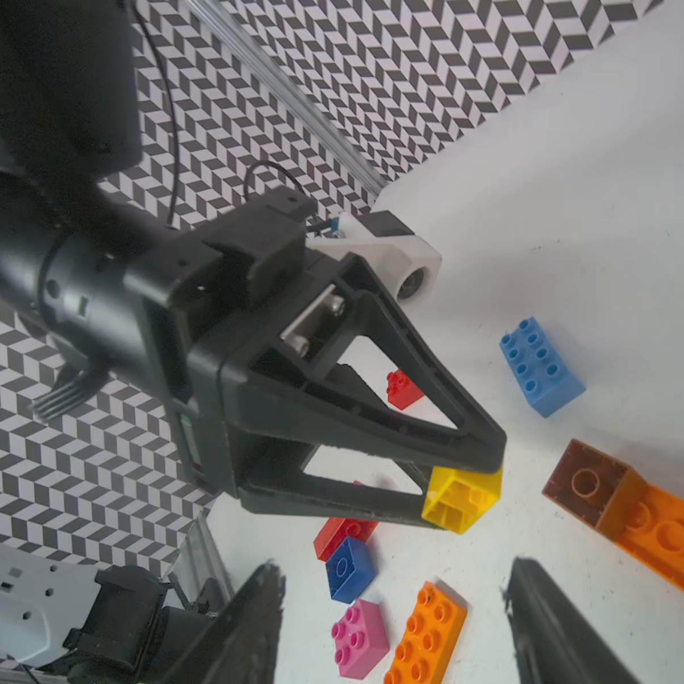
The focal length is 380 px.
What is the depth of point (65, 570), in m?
0.327
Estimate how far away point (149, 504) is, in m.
0.632
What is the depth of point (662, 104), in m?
0.291
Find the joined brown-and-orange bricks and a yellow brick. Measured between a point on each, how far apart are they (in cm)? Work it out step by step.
Joined brown-and-orange bricks: at (651, 526), depth ~ 16.7 cm
Yellow brick: at (461, 501), depth ~ 12.0 cm
Offset in the image plane ~ 9.8 cm
Depth offset = 16.7 - 12.0 = 4.7 cm
Distance = sqrt(offset in the image plane**2 + depth offset**2) = sqrt(9.8**2 + 4.7**2) = 10.9 cm
